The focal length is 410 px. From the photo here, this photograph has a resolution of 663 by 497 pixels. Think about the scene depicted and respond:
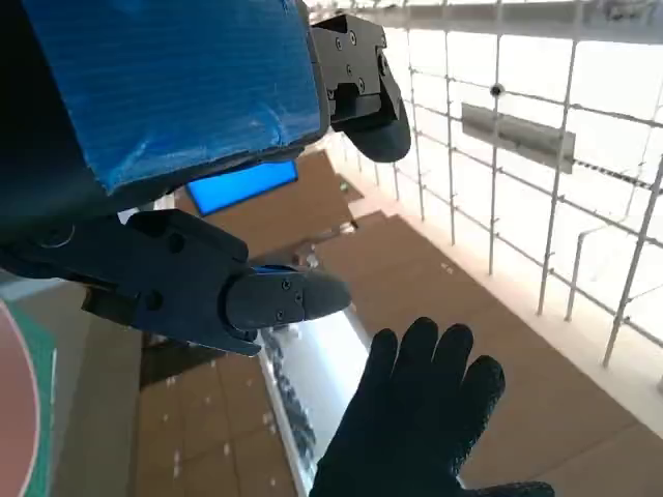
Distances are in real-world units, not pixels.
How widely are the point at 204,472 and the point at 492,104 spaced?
3.38m

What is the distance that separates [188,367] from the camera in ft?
9.70

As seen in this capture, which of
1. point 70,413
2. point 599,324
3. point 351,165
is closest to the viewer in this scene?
point 70,413

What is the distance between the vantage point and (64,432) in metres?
1.88

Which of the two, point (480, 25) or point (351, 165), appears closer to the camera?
point (480, 25)

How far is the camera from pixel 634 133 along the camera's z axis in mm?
2292

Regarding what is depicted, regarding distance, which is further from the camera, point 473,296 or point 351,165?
point 351,165

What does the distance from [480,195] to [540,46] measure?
1381mm

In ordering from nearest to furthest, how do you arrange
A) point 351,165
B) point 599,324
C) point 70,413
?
1. point 70,413
2. point 599,324
3. point 351,165

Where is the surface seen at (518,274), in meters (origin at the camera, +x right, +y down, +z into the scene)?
(1.556, 0.197, 3.343)

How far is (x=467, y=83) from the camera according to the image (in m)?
3.50

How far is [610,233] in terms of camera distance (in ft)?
8.62

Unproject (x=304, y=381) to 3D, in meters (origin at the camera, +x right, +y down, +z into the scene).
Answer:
(-0.180, 0.902, 2.807)

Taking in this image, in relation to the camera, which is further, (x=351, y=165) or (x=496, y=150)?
(x=351, y=165)

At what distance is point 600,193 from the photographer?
2632 millimetres

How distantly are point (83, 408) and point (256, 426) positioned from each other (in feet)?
3.29

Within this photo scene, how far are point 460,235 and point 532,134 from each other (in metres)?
1.22

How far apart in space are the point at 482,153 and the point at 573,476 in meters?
2.57

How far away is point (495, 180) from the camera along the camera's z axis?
11.686 feet

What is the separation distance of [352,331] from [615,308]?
1797mm

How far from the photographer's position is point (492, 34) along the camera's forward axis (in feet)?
9.74

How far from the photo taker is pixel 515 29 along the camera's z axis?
9.041 ft

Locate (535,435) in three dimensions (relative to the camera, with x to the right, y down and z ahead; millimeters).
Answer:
(1076, 968, 2114)
